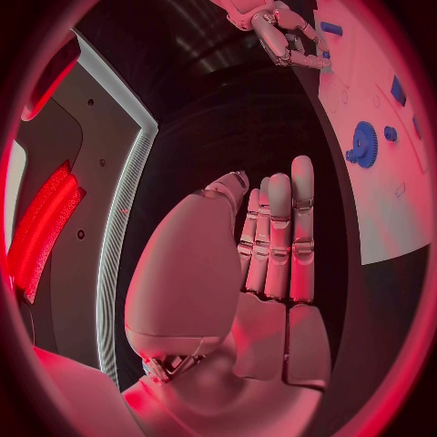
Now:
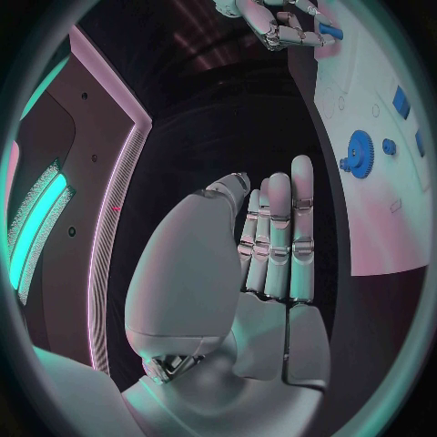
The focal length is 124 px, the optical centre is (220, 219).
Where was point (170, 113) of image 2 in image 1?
[176, 116]
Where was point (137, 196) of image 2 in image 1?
[145, 198]
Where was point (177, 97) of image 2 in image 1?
[182, 101]
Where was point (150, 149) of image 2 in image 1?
[157, 152]
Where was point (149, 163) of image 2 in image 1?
[157, 166]
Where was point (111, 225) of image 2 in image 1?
[120, 226]
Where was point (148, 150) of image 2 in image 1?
[155, 153]
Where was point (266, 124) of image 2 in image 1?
[271, 122]
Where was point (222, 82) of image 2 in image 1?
[226, 83]
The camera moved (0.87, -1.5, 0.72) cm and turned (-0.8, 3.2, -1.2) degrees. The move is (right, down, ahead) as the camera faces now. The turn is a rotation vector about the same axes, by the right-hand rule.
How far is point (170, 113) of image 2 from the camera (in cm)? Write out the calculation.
In image 1: (176, 116)
Lens distortion: too large to triangulate
Depth by eye ≈ 122.3 cm
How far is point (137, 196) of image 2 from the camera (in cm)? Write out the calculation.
In image 1: (145, 198)
Lens distortion: too large to triangulate
Depth by eye ≈ 109.2 cm
